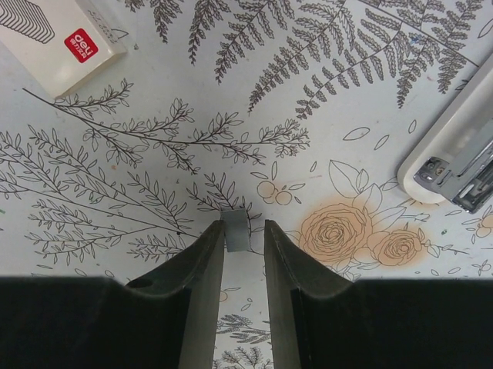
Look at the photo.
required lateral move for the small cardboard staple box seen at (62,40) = left
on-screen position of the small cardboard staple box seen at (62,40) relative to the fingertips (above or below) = above
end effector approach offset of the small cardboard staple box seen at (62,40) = 2.1 centimetres
